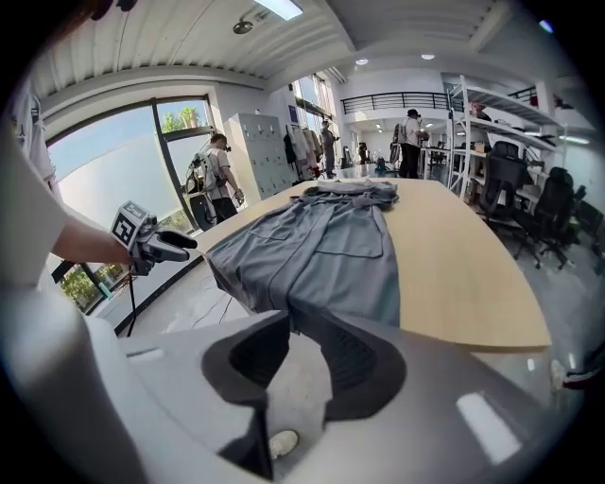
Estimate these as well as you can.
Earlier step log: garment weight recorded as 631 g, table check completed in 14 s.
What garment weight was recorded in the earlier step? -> The recorded garment weight was 631 g.
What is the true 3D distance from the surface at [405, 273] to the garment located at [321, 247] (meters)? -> 0.169 m
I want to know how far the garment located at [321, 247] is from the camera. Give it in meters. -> 0.307 m
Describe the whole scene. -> A grey garment lies on a light wooden table in a large indoor room with big windows on the left. Several people are standing further back, some wearing backpacks, and there are lockers, shelves and office chairs around the room. A hand-held gripper device with a black-and-white marker is visible on the left.
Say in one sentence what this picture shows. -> A fisheye view from a gripper shows a piece of clothing spread on a table in a bright workspace, with several people in the background.
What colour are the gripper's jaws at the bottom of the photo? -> The gripper's jaws are black.
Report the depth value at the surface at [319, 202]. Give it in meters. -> 0.540 m
